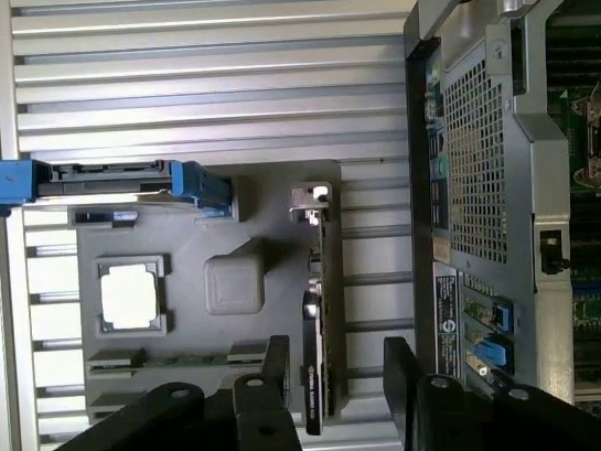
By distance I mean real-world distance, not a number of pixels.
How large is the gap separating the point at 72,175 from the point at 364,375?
27.4 cm

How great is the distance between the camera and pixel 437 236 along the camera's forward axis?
333mm

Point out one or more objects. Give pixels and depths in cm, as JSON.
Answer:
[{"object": "gpu", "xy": [314, 310], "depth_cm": 28.4}]

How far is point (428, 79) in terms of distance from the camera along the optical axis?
33.2 cm

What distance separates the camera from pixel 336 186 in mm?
360

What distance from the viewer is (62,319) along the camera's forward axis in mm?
366

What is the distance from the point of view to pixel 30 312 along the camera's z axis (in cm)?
36.7

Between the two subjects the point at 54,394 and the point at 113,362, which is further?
the point at 54,394

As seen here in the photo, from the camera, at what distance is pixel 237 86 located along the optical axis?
360mm

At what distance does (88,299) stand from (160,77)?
19.2cm

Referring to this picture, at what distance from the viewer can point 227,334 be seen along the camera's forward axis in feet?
1.173

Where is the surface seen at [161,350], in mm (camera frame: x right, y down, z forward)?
(-113, 102, 357)

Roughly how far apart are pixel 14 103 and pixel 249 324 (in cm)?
27.0

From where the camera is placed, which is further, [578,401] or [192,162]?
[578,401]

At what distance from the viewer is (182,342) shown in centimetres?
35.7

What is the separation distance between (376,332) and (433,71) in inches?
8.40

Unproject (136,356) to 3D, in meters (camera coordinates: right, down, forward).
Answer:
(-0.130, 0.104, 0.345)

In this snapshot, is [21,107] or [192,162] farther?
[21,107]
